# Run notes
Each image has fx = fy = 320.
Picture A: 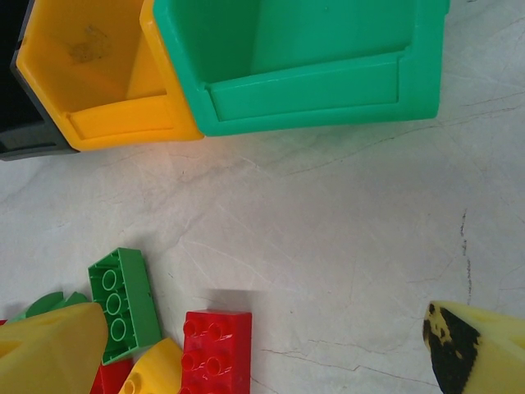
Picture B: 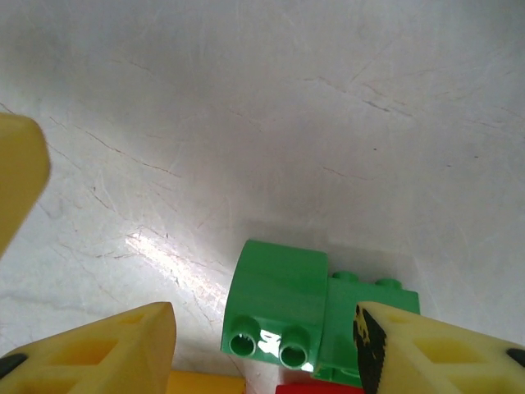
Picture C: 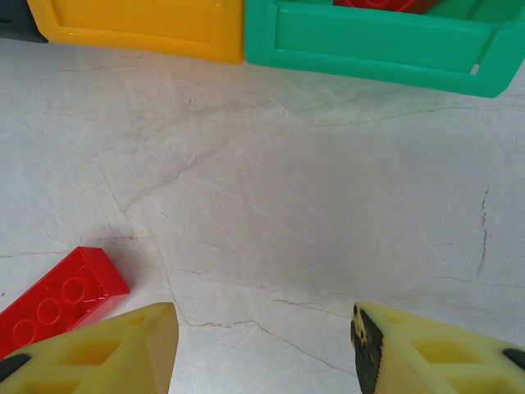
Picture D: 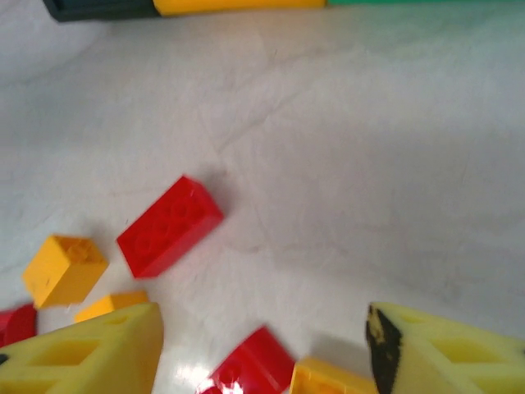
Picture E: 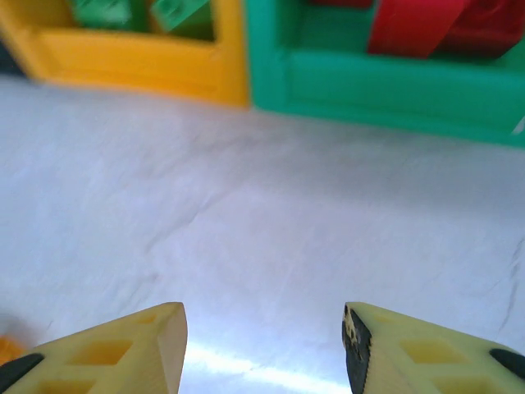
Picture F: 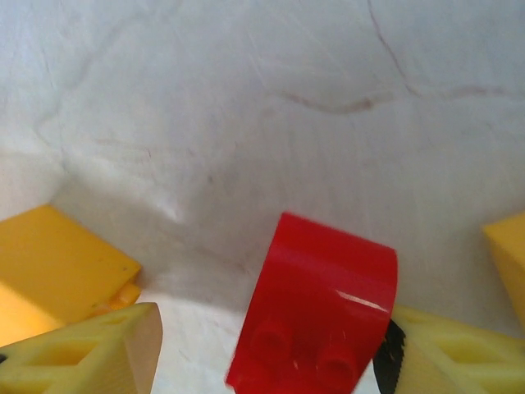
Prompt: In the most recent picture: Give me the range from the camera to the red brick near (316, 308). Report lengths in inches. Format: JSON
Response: {"estimate_in": 2.8}

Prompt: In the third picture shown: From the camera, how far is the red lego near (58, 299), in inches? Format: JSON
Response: {"estimate_in": 6.3}

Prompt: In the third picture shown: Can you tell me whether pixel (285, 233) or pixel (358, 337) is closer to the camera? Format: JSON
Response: {"estimate": "pixel (358, 337)"}

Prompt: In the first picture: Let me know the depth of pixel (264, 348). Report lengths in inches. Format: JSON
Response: {"estimate_in": 6.8}

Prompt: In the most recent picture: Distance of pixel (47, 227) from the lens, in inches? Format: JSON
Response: {"estimate_in": 3.8}

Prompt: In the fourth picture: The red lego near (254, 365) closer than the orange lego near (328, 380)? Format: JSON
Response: {"estimate": false}

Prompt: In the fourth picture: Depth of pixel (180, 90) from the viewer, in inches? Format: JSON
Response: {"estimate_in": 9.5}

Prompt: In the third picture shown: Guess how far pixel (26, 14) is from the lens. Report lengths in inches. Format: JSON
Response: {"estimate_in": 7.0}

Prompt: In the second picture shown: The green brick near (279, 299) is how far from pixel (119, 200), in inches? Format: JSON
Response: {"estimate_in": 3.1}

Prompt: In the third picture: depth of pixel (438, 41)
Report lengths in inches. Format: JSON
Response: {"estimate_in": 5.4}

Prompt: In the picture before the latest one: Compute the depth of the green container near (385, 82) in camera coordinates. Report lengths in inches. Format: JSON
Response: {"estimate_in": 4.8}

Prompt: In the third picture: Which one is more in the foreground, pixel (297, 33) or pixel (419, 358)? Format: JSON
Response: {"estimate": "pixel (419, 358)"}

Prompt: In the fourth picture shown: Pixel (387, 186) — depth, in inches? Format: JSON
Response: {"estimate_in": 6.7}

